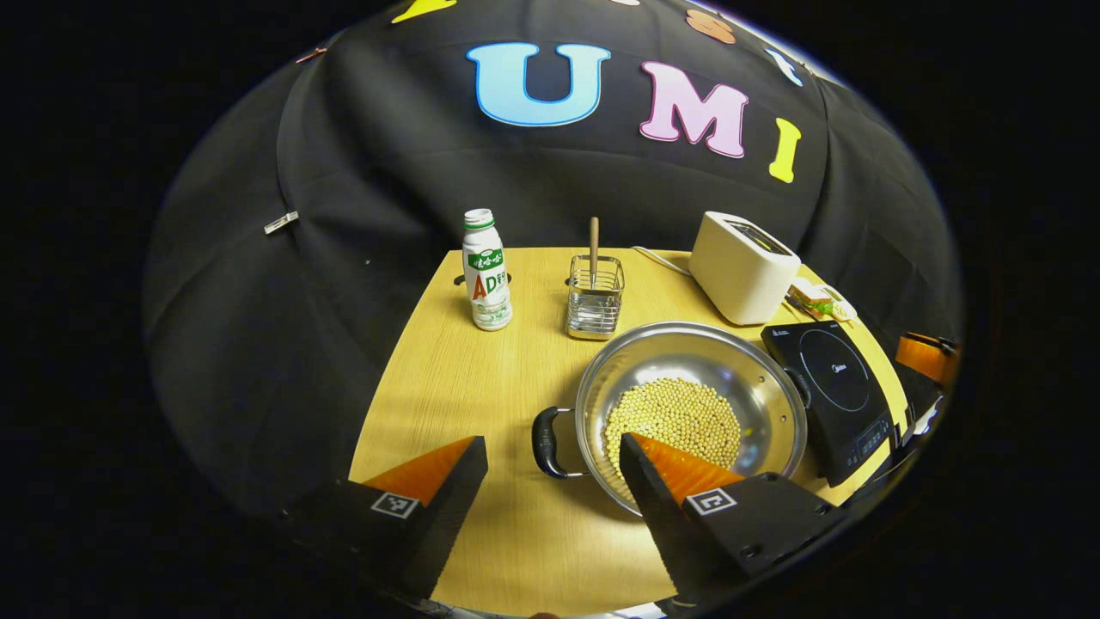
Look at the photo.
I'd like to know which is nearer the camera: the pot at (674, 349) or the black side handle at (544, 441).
The black side handle.
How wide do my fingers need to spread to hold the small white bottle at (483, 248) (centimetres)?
5.5 centimetres.
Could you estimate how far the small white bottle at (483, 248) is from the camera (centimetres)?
33.1 centimetres.
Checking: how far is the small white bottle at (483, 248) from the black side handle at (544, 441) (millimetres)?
260 millimetres.
